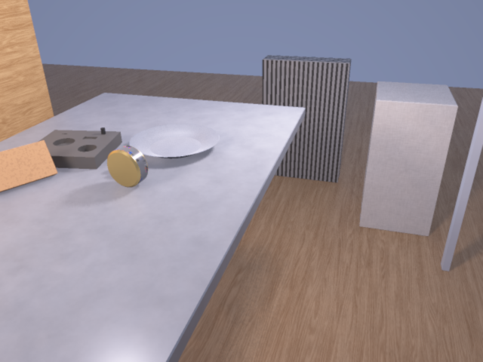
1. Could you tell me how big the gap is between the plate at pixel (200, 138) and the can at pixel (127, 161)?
about 8cm
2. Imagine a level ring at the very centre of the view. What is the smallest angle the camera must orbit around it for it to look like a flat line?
about 27 deg
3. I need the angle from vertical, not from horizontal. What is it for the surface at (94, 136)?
about 86 deg
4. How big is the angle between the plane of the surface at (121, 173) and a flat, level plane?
about 90 deg
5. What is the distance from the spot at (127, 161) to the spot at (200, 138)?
about 30cm
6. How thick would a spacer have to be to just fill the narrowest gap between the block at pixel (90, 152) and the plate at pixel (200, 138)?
about 4cm
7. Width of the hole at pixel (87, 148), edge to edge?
about 4cm
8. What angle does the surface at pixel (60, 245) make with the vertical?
about 90 deg
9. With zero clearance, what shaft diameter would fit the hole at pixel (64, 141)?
about 5cm
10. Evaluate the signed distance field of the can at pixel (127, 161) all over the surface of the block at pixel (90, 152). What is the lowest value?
about 8cm
